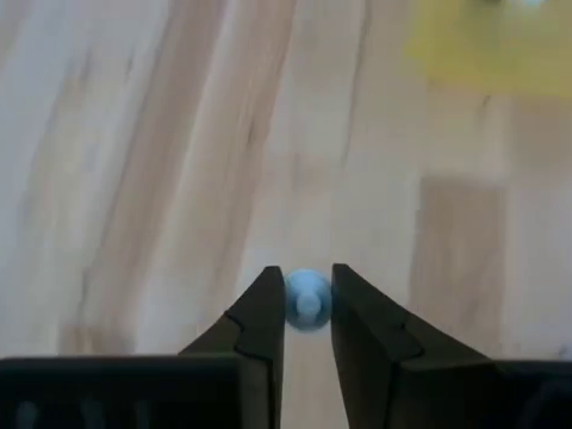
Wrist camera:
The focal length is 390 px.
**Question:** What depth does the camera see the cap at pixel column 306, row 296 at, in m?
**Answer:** 0.098 meters

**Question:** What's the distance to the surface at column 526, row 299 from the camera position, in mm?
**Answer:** 199 millimeters

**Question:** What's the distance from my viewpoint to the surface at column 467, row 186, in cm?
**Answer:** 21.7 centimeters

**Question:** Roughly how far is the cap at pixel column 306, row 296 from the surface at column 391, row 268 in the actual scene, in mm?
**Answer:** 115 millimeters

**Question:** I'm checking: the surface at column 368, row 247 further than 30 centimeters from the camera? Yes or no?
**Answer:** No

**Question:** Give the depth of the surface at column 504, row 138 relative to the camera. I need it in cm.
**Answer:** 22.6 centimeters

